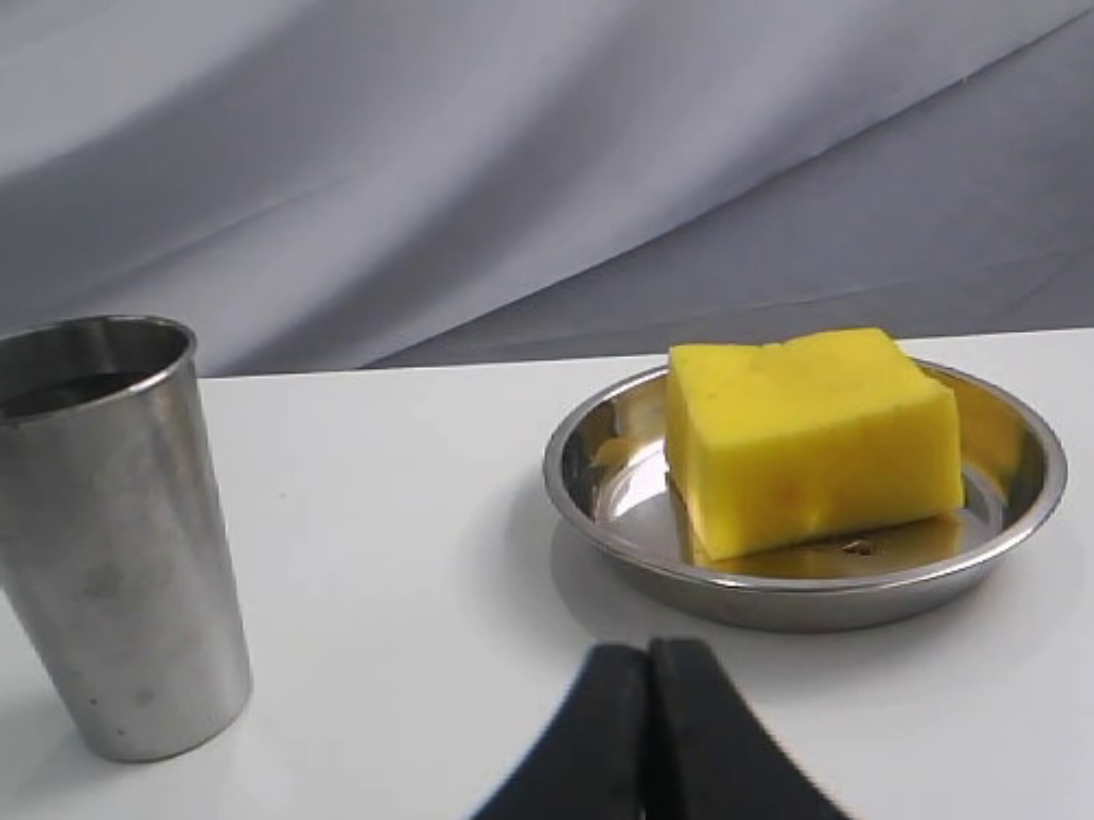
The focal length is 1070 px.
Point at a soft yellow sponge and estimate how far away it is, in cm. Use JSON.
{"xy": [819, 436], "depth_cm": 44.8}
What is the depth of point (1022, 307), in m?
1.15
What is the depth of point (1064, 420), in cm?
56.9
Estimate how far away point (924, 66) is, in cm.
101.1
